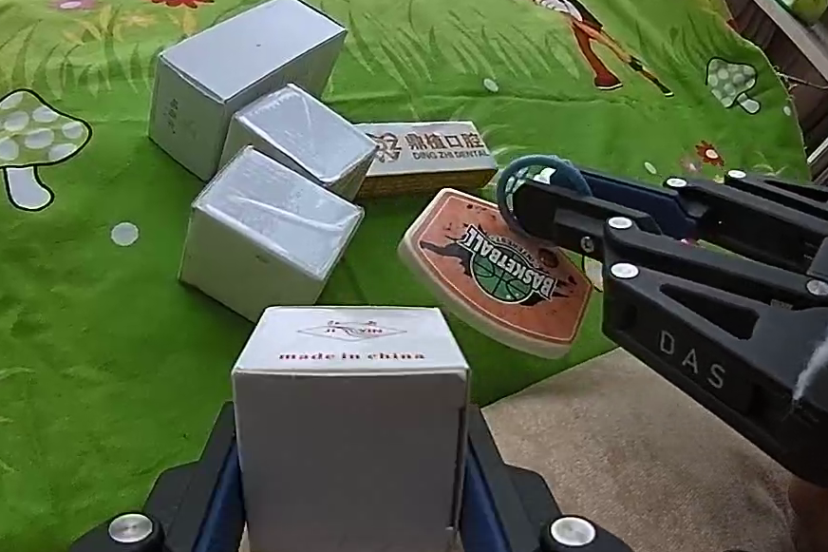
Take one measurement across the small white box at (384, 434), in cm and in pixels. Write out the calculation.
True size ≈ 4.1 cm
Edges: (236, 434), (466, 434)
Size in the image = 466 - 236 = 230 px
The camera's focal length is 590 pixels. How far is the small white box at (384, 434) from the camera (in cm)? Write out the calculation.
Depth = focal length × true size / size in the image = 590 × 4.1 / 230 = 10.5 cm
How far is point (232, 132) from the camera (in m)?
0.196
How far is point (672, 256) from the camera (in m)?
0.129
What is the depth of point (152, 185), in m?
0.212
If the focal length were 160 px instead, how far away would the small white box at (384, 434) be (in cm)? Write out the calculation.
Depth = focal length × true size / size in the image = 160 × 4.1 / 230 = 2.9 cm
